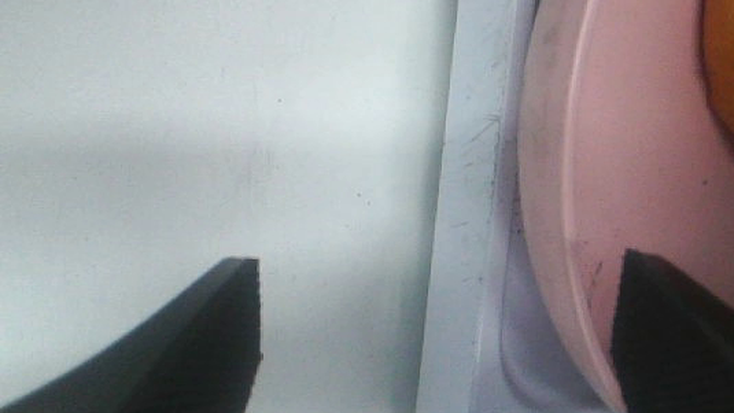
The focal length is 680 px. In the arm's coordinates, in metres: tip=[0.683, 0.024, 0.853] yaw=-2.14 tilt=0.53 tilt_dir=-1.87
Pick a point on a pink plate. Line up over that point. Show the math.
Pink plate: pixel (631, 98)
Going straight down, the gripper lands at: (264, 162)
Error right in the image ≈ 0.098 m
Error up in the image ≈ 0.020 m
Image right, in the arm's axes = (cos(yaw), sin(yaw)) = (cos(-2.14), sin(-2.14)) = (-0.539, -0.842)
Image up, in the arm's axes = (-sin(yaw), cos(yaw)) = (0.842, -0.539)
Move = error right × image right + error up × image up = 0.098 × (-0.539, -0.842) + 0.020 × (0.842, -0.539) = (-0.036, -0.093) m
Goal = tip + move = (0.683, 0.024) + (-0.036, -0.093) = (0.647, -0.069) m
Distance to move = √((-0.036)² + (-0.093)²) = 0.100 m
Lined up before moving (within 0.02 m)? 0.100 ≥ 0.02, so no
